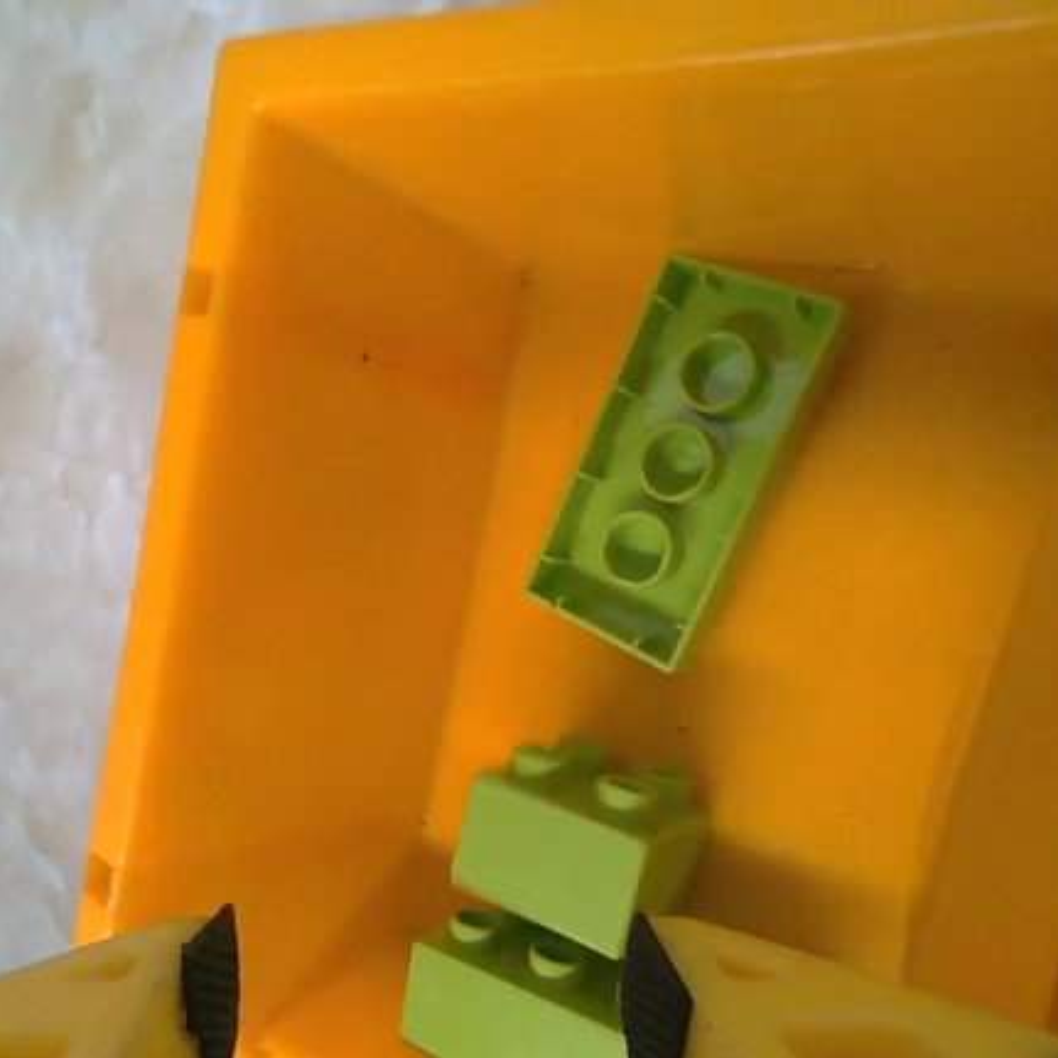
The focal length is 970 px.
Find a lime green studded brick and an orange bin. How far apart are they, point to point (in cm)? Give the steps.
Lime green studded brick: at (730, 354), depth ~ 15.0 cm
Orange bin: at (938, 710), depth ~ 15.0 cm
Difference in the image plane ~ 6.5 cm
Depth difference = 15.0 - 15.0 = 0.0 cm
Total distance = sqrt(difference in the image plane**2 + depth difference**2) = sqrt(6.5**2 + 0.0**2) = 6.5 cm
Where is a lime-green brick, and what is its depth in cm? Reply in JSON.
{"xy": [511, 1005], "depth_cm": 15.6}
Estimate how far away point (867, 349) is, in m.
0.15
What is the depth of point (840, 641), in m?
0.16
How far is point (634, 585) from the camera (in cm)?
15.5
